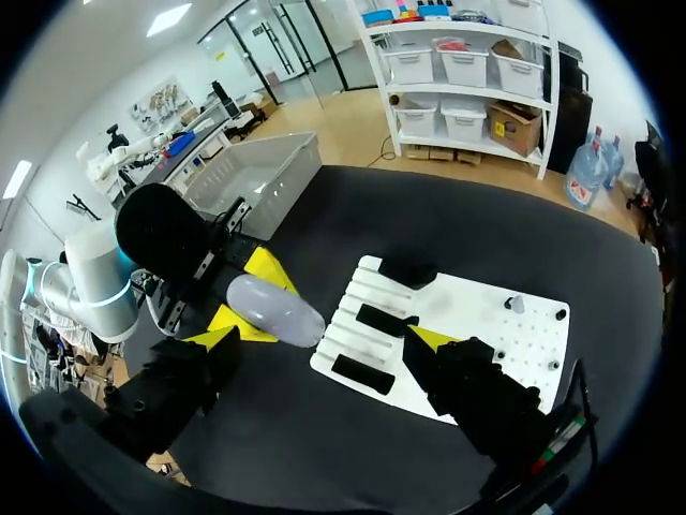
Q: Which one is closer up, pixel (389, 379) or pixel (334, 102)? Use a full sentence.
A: Weighing pixel (389, 379) against pixel (334, 102) for camera distance, the nearer is pixel (389, 379).
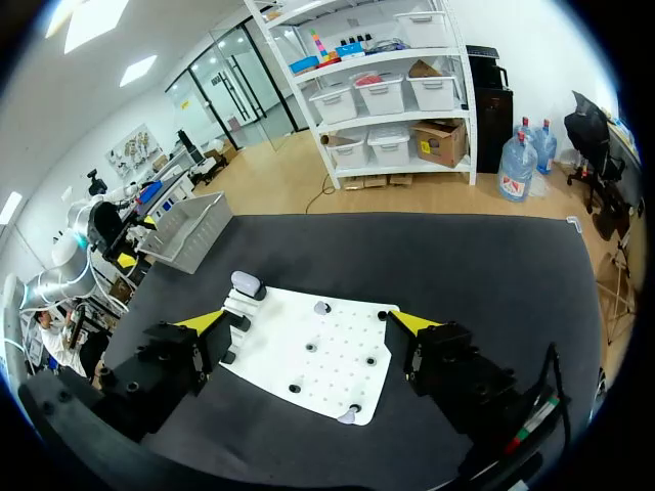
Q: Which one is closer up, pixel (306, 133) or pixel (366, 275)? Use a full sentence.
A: Weighing pixel (306, 133) against pixel (366, 275) for camera distance, the nearer is pixel (366, 275).
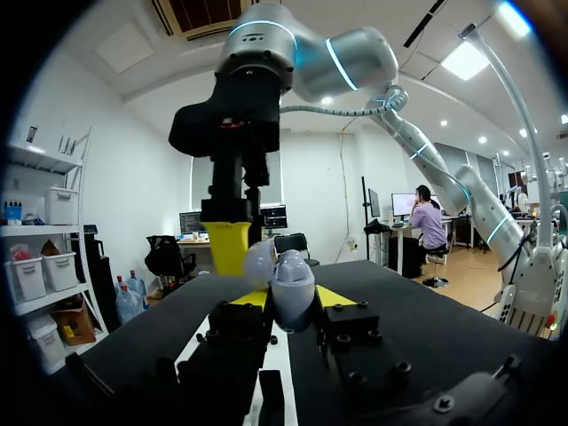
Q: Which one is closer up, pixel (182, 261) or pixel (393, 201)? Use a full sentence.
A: Weighing pixel (182, 261) against pixel (393, 201) for camera distance, the nearer is pixel (182, 261).
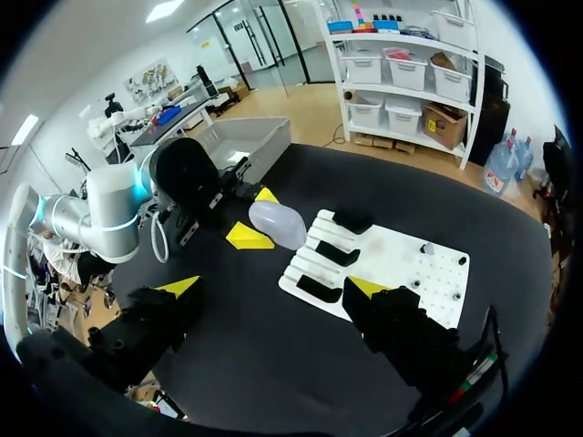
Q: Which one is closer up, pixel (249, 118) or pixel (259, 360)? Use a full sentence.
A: Weighing pixel (249, 118) against pixel (259, 360) for camera distance, the nearer is pixel (259, 360).
